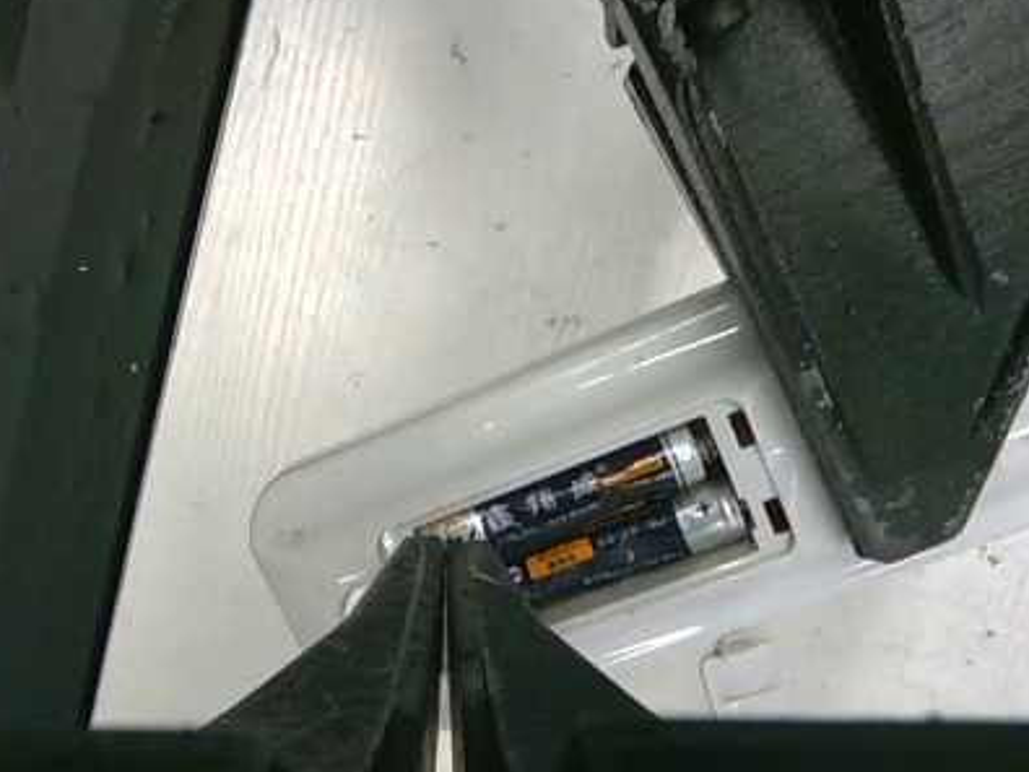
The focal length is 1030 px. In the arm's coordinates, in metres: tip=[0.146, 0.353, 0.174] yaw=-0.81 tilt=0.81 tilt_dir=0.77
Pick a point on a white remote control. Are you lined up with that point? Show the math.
White remote control: at (419, 479)
Where the gripper would land if lowered straight down: (457, 463)
Gap right in the image ≈ -0.004 m
Gap up in the image ≈ 0.012 m
Image right, in the arm's axes = (cos(yaw), sin(yaw)) = (cos(-0.81), sin(-0.81)) = (0.689, -0.724)
Image up, in the arm's axes = (-sin(yaw), cos(yaw)) = (0.724, 0.689)
Move = gap right × image right + gap up × image up = -0.004 × (0.689, -0.724) + 0.012 × (0.724, 0.689) = (0.006, 0.011) m
Goal = tip + move = (0.146, 0.353) + (0.006, 0.011) = (0.152, 0.364) m
Length of the move = √(0.006² + 0.011²) = 0.013 m
Lined up (within 0.02 m)? 0.013 < 0.02, so yes
